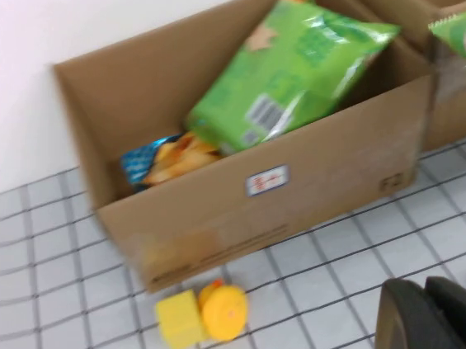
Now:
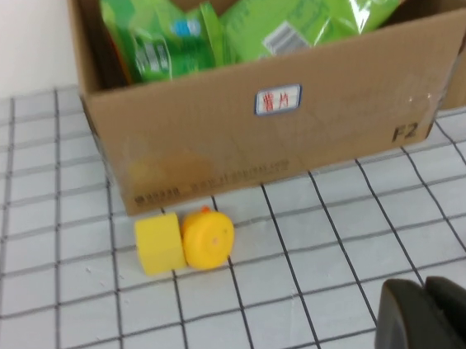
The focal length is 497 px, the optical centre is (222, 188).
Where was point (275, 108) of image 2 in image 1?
[265, 187]
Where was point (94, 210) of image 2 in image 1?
[116, 292]
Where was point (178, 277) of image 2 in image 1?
out of view
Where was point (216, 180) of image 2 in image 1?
[224, 251]
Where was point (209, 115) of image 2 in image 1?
[210, 203]
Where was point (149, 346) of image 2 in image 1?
out of view
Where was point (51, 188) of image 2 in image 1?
[73, 272]
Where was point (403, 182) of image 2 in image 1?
[397, 231]
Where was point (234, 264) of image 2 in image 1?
[252, 331]
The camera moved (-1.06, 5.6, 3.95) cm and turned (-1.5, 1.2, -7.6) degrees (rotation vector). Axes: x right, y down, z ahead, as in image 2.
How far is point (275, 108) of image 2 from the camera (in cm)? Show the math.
Match in image 1: (265, 187)
Lens distortion: small
With the camera's turn undone = (265, 187) rotated by (1.5, -1.2, 7.6) degrees = (255, 179)
Disparity in y = 179 − 108 = 71 px
Pixels from centre = 179 − 188 = -9 px
Depth = (focal length × move down − pixels from centre × move ahead) / disparity = (497 × 5.6 − (-9) × 3.95) / 71 = (2783.2 − (-35.55)) / 71 = 2818.75 / 71 = 39.7 cm
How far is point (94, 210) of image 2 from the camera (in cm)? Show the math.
Match in image 1: (116, 292)
Lens distortion: small
With the camera's turn undone = (116, 292) rotated by (1.5, -1.2, 7.6) degrees = (94, 263)
Disparity in y = 263 − 210 = 53 px
Pixels from centre = 263 − 188 = 75 px
Depth = (focal length × move down − pixels from centre × move ahead) / disparity = (497 × 5.6 − 75 × 3.95) / 53 = (2783.2 − 296.25) / 53 = 2486.95 / 53 = 46.9 cm
